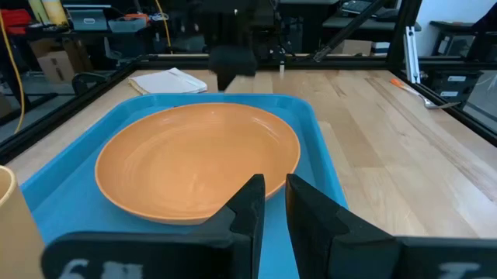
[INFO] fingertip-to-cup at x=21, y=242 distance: 168mm
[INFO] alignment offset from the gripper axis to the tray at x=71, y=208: left: 212mm; down: 111mm
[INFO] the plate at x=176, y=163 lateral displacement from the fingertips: left: 113mm
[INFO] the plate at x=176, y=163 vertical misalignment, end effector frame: down: 90mm
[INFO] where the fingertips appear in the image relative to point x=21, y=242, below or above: above
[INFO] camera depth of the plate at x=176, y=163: 347mm
